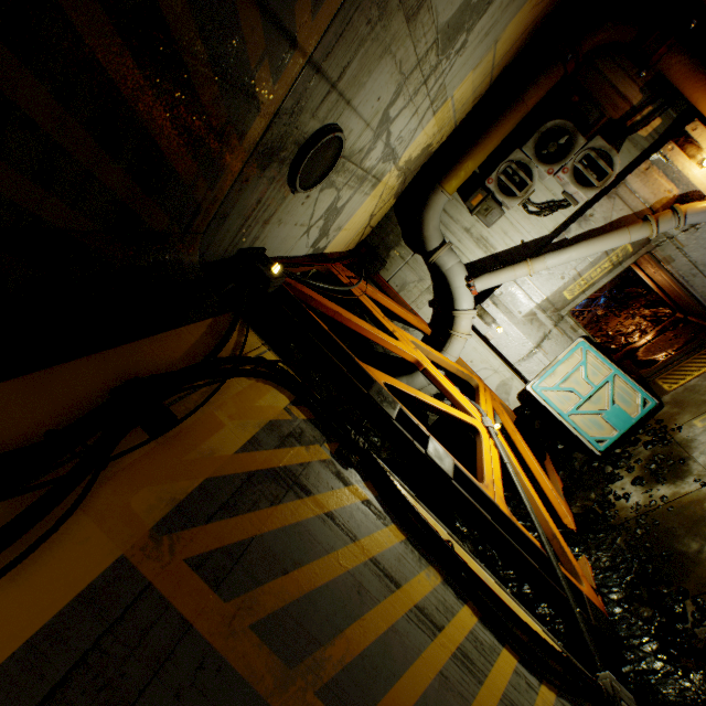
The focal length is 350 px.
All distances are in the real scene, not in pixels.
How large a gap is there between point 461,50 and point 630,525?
769 centimetres

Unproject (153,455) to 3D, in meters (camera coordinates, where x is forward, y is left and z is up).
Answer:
(2.13, 1.20, -0.62)

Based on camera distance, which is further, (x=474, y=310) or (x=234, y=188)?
(x=474, y=310)

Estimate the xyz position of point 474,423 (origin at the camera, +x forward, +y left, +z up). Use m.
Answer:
(6.47, -2.24, -1.28)

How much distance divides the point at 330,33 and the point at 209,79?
3.71ft

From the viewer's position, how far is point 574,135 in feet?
21.6

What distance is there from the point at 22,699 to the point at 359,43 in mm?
4448

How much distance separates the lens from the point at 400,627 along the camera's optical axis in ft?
8.21

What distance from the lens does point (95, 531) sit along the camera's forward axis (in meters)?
1.70

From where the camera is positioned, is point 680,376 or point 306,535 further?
point 680,376

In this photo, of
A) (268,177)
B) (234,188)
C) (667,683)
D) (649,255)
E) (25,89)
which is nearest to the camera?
(25,89)

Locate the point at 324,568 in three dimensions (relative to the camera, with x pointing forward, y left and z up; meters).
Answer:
(2.40, 0.19, -1.47)

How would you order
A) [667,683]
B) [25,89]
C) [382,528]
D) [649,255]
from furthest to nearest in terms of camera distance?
[649,255] → [667,683] → [382,528] → [25,89]

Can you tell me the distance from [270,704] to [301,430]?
1.76 meters

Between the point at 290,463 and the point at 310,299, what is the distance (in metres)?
3.05

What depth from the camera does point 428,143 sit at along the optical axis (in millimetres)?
6781

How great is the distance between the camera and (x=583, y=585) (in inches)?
200

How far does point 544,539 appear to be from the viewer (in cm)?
494

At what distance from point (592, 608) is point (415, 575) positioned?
3.46 metres

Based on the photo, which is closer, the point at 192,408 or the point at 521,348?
the point at 192,408

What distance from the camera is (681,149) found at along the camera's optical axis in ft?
21.0

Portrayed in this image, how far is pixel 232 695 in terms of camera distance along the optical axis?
1644mm

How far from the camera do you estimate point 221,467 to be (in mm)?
2381
